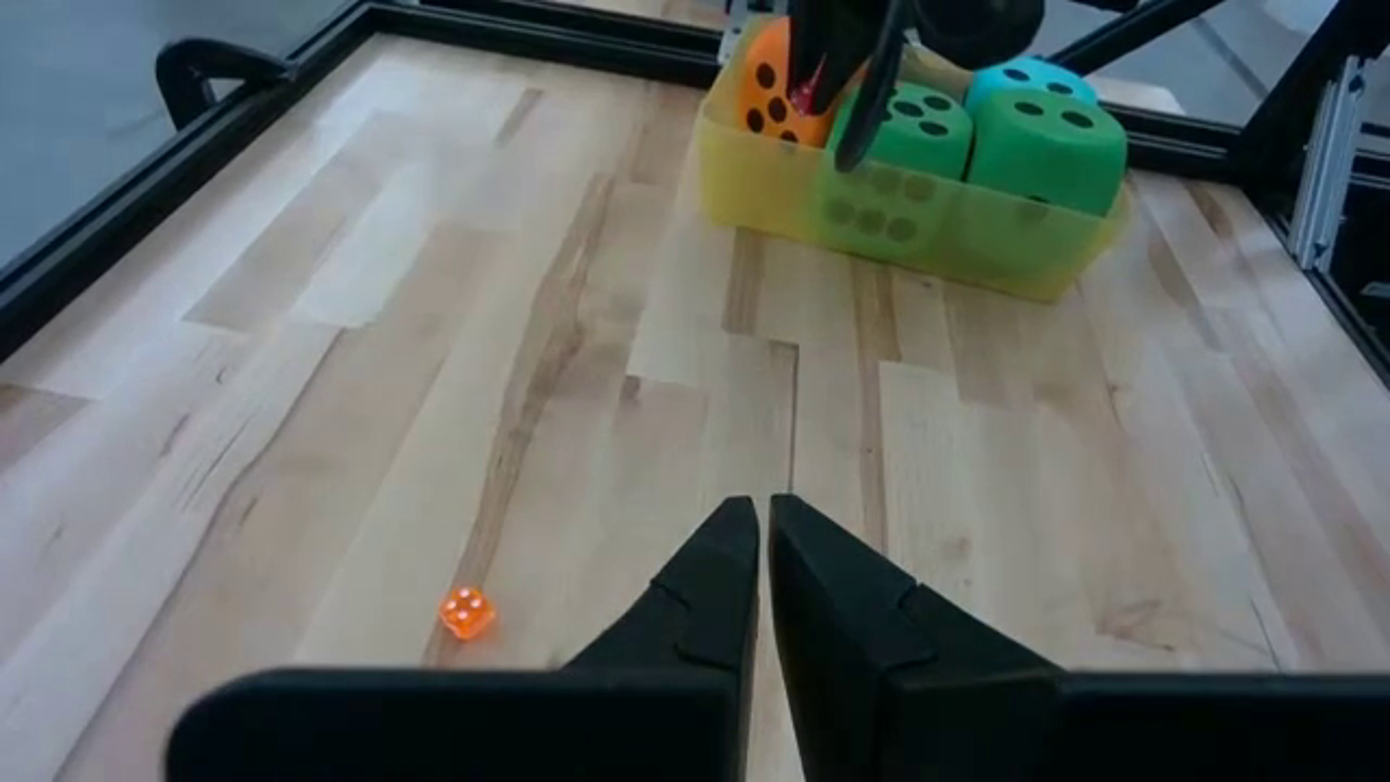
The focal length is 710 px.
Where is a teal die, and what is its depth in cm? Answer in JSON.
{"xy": [1002, 83], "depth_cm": 44.1}
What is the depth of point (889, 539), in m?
0.311
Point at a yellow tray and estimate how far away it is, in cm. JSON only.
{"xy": [991, 240], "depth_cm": 41.3}
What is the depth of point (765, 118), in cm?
48.1
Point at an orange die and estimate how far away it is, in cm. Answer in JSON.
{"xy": [465, 609], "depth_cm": 25.8}
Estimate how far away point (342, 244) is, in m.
0.396
